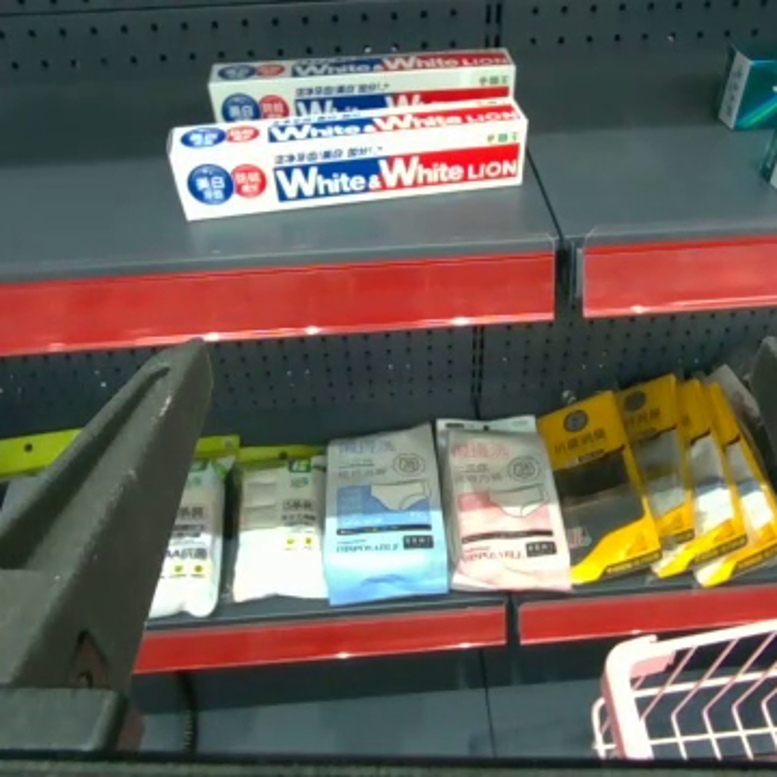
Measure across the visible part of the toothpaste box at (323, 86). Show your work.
Actual span ≈ 20.6 cm
Endpoints: (210, 94), (513, 73)
Span in the image = sqrt((513 - 210)^2 + (94 - 73)^2) = 304 px
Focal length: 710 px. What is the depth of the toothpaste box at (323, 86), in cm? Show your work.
Depth = focal length * actual span / span in the image = 710 * 20.6 / 304 = 48.1 cm
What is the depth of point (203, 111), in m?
0.554
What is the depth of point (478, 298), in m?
0.393
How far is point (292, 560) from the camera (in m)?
0.711
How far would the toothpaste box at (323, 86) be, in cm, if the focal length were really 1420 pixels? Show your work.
Depth = focal length * actual span / span in the image = 1420 * 20.6 / 304 = 96.2 cm
